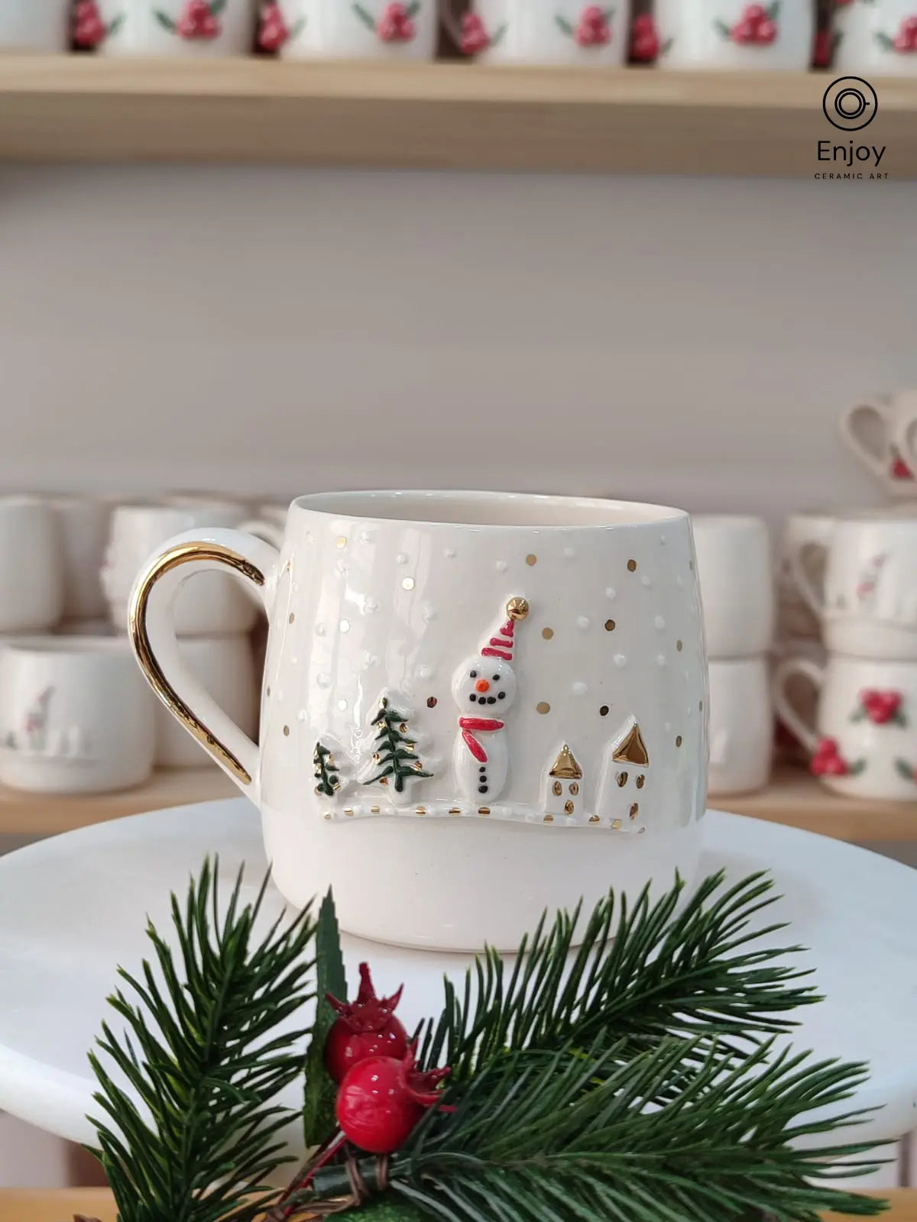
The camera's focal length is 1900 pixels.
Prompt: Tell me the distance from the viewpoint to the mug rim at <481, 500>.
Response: The camera is 44.8 cm from the mug rim at <481, 500>.

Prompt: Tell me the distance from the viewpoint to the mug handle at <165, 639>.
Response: The camera is 43.0 cm from the mug handle at <165, 639>.

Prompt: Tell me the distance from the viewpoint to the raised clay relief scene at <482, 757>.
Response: The camera is 37.0 cm from the raised clay relief scene at <482, 757>.

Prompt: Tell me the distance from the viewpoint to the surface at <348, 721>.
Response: The camera is 38.0 cm from the surface at <348, 721>.

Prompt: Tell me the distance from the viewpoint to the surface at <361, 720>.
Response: The camera is 37.8 cm from the surface at <361, 720>.

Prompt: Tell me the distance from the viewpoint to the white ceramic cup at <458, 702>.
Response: The camera is 37.0 cm from the white ceramic cup at <458, 702>.

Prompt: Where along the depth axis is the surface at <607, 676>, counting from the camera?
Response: It's 37.6 cm away.

